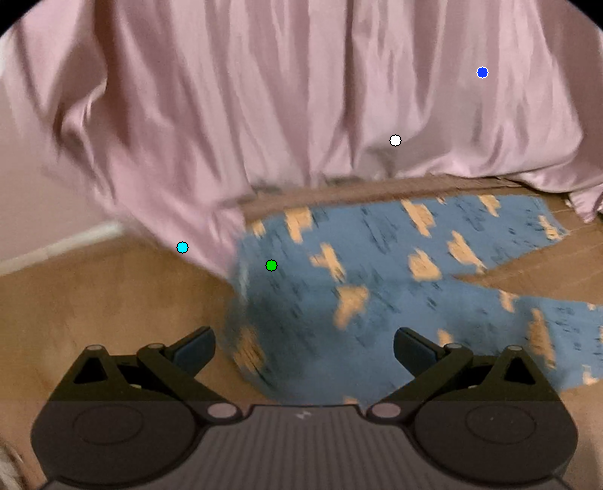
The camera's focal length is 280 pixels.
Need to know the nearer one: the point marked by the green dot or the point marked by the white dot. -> The point marked by the green dot
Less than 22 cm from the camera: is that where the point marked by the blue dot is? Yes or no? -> No
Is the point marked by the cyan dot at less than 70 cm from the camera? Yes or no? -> Yes
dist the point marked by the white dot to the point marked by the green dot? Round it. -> 33 cm
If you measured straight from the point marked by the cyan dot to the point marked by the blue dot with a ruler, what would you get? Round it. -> 60 cm
